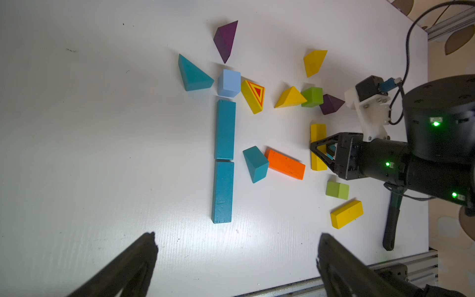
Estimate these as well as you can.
from the fingertips, is the green cube @ (x=337, y=190) under 0.6 m away
(a) Yes
(b) No
Answer: a
how do i move the hand so it points straight at the pale blue cube @ (x=230, y=77), left/right and up/down
(a) 0.011 m to the left and 0.063 m up
(b) 0.011 m to the left and 0.063 m down
Answer: a
Tell me the gap between the fingertips and the orange bar.
(a) 0.157 m
(b) 0.334 m
(c) 0.229 m
(d) 0.108 m
Answer: c
Along the gripper's pointing direction, how far is the fingertip plane from the pale blue cube @ (x=230, y=77)?
(a) 0.146 m
(b) 0.213 m
Answer: b
